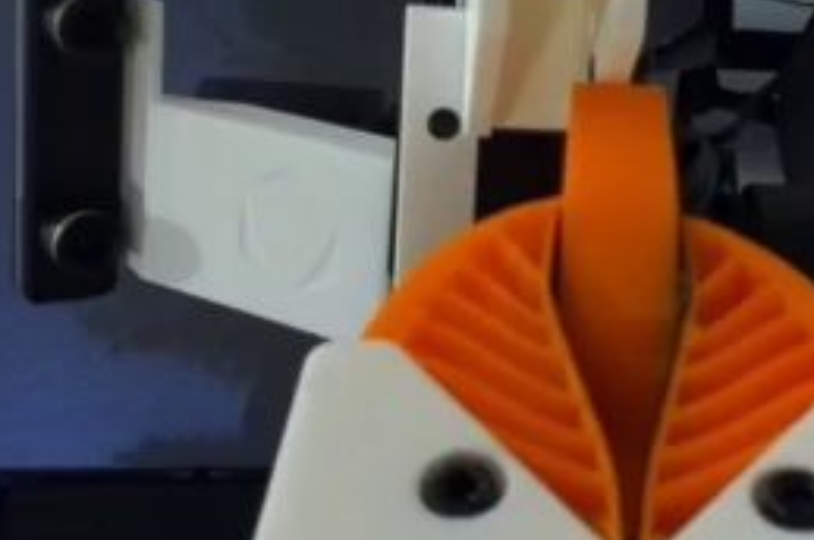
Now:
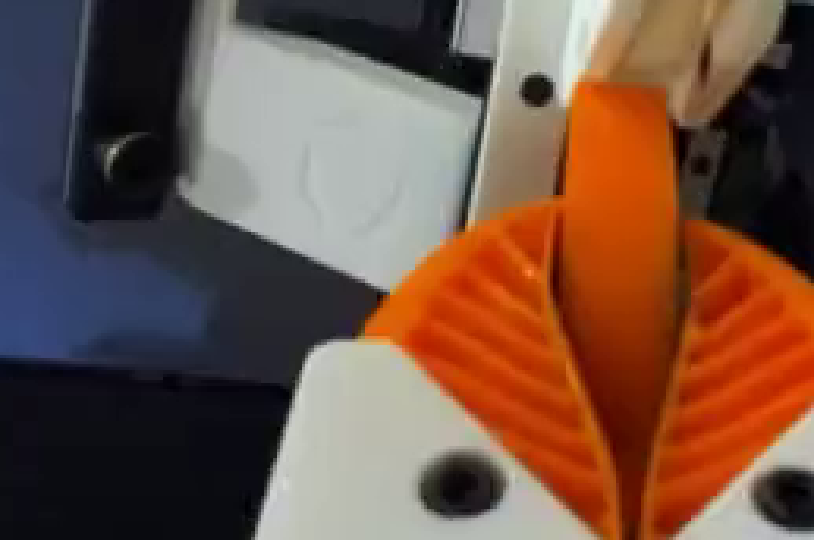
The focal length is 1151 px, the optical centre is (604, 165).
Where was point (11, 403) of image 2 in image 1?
[43, 512]
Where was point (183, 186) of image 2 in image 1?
[131, 259]
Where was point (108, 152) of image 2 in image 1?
[53, 232]
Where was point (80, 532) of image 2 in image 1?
out of view
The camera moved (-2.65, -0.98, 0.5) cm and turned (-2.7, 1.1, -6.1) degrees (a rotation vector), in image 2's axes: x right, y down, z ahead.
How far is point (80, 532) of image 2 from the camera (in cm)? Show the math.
Match in image 1: out of view, so can't triangulate
Depth ≈ 141.1 cm
